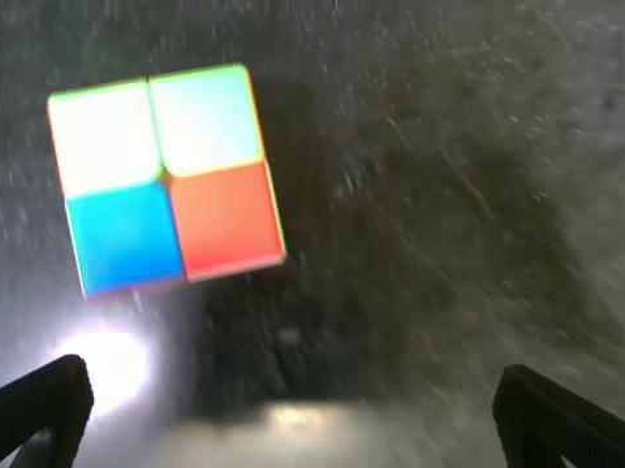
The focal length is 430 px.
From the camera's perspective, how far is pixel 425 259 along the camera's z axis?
156 mm

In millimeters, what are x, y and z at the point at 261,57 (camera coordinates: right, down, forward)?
(-19, -64, 154)

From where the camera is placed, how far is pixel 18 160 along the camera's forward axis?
0.143 meters

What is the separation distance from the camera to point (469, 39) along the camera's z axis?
162mm

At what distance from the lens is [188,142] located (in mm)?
102

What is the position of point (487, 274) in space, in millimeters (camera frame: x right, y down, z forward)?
(64, 15, 158)

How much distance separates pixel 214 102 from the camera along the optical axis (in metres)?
0.103

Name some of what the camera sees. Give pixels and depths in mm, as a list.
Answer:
- cube (167,176): 101 mm

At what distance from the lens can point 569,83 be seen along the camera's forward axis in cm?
16.6

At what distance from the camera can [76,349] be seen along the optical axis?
0.464ft

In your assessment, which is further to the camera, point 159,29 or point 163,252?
point 159,29

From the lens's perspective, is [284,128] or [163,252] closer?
[163,252]

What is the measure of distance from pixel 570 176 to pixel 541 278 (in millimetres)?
40

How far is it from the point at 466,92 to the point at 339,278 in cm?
8.4

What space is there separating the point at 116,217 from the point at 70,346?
2.75 inches

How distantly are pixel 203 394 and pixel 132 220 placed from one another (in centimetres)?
7.5

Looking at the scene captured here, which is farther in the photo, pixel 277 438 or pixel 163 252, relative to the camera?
pixel 277 438

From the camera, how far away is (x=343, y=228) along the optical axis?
0.504ft
